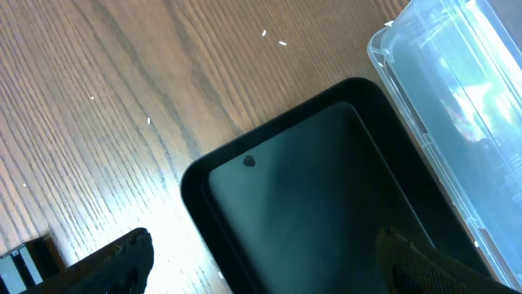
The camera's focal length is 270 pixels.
[INFO] the black tray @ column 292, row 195 left or right of hand: right
[INFO] the black tray camera depth: 0.252 m
